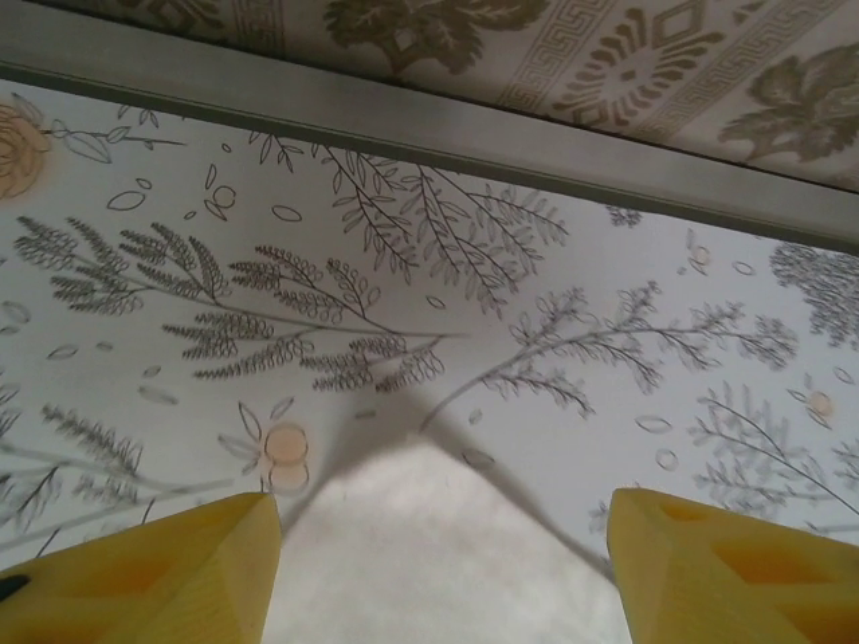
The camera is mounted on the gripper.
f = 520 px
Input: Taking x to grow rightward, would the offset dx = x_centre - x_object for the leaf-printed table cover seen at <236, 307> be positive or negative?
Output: positive
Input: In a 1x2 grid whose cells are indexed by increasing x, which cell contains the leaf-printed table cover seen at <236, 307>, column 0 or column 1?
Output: column 0
